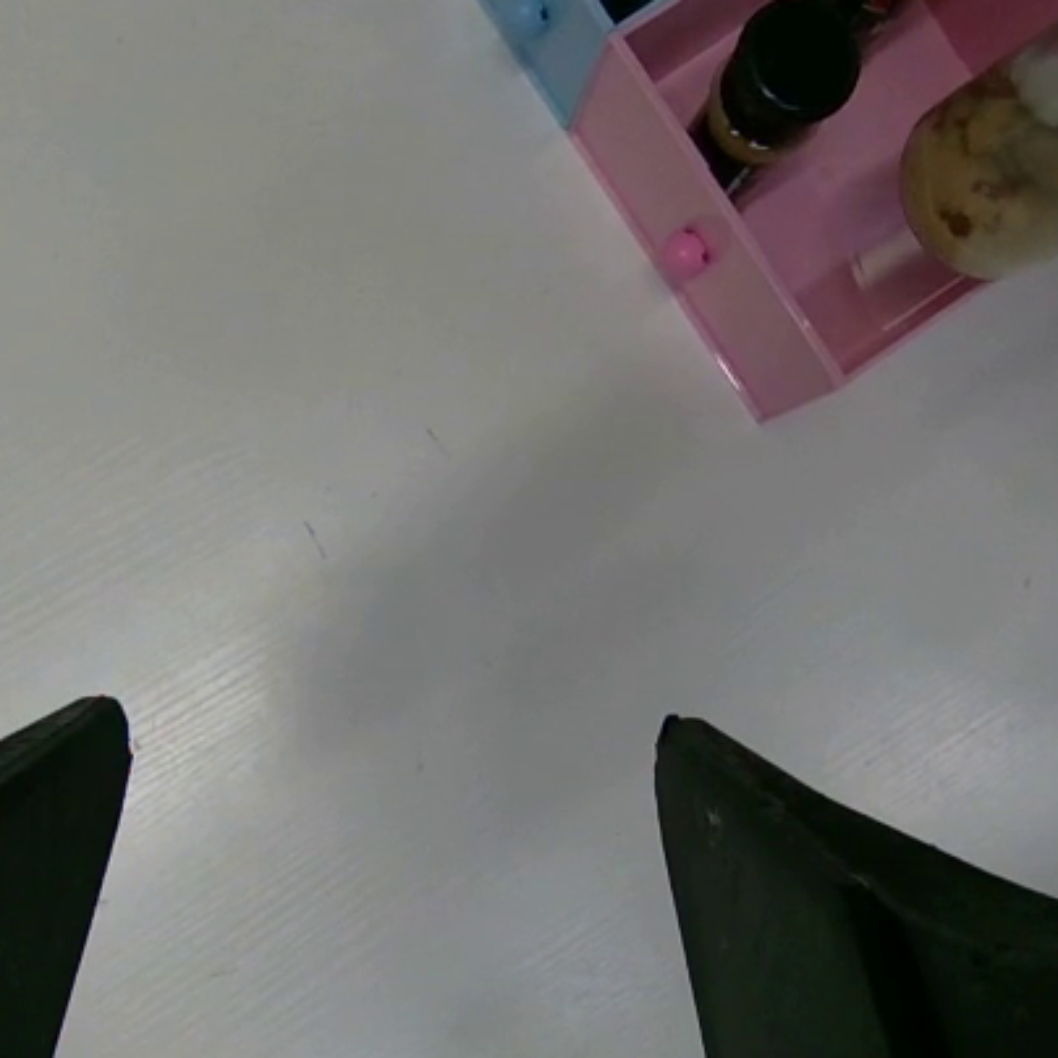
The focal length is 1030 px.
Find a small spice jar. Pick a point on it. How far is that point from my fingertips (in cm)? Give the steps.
Where the fingertips would meet: at (385, 730), depth ≈ 14.9 cm
Small spice jar: at (789, 74), depth ≈ 32.6 cm
Ahead = object depth - fingertip depth = 32.6 - 14.9 = 17.7 cm
Right of the fingertips ≈ 12.2 cm
Down from the fingertips ≈ -19.0 cm
Distance = √(ahead² + right² + down²) = √(17.7² + 12.2² + (-19.0)²) = 28.7 cm
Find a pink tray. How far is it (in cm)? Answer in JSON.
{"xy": [773, 289], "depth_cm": 36.2}
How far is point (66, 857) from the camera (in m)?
0.13
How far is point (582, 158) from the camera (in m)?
0.43
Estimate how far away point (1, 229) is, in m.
0.42
